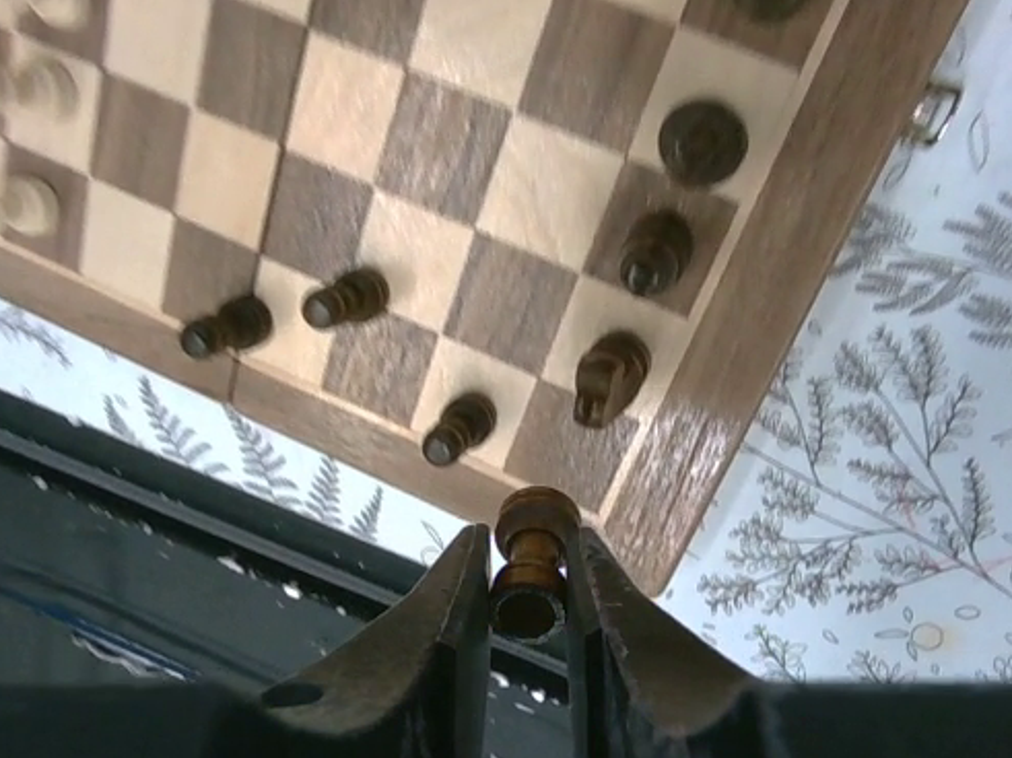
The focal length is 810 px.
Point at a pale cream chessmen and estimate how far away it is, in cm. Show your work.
Location: (27, 198)
Endpoints: (30, 178), (30, 235)
Apparent size = 235 − 178 = 57 px
Actual size ≈ 1.7 cm
Depth = focal length × actual size ÷ apparent size = 810 × 1.7 ÷ 57 = 24.2 cm
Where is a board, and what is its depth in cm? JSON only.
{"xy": [435, 116], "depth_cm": 20.3}
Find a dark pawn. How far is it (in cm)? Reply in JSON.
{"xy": [244, 322], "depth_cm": 22.7}
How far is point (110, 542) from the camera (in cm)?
31.9
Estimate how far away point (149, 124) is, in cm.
22.5
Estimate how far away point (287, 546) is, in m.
0.30
